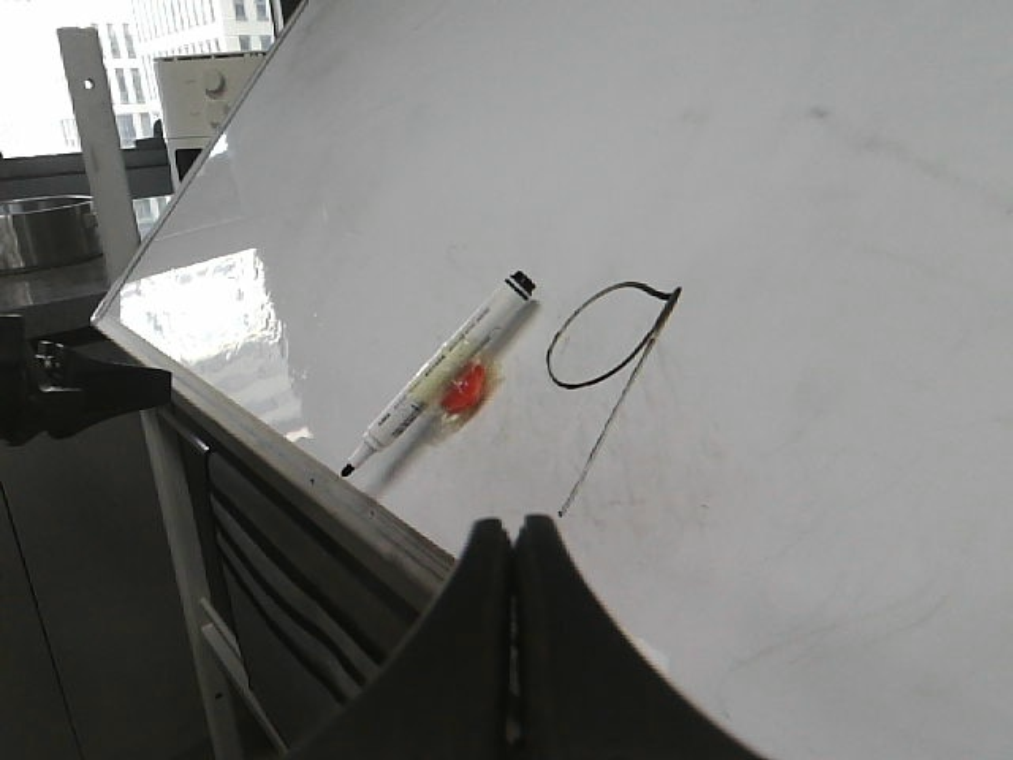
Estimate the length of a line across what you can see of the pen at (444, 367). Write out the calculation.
Physical size ≈ 14.4 cm
Edges: (341, 475), (529, 279)
Size in pixels = √((529 − 341)² + (475 − 279)²) = 272 px
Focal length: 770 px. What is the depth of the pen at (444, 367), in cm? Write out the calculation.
Depth = focal length × physical size / size in pixels = 770 × 14.4 / 272 = 40.8 cm
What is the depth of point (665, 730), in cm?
6.3
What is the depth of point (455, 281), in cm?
46.0
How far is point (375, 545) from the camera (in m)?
0.388
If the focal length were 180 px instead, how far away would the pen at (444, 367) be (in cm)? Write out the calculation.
Depth = focal length × physical size / size in pixels = 180 × 14.4 / 272 = 9.5 cm
